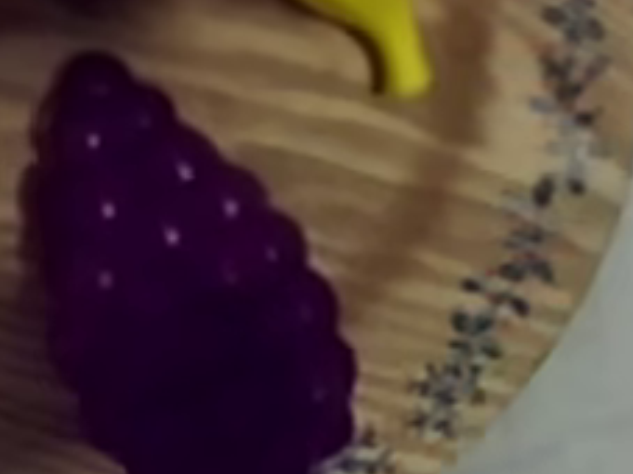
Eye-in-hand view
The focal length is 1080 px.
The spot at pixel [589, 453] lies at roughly 327 millimetres from the camera.
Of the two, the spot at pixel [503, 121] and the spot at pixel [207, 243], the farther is the spot at pixel [503, 121].
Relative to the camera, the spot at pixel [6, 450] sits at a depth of 281 millimetres.
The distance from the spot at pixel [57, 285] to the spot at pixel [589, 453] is 176 millimetres.
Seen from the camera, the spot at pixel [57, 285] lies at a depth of 245 millimetres.
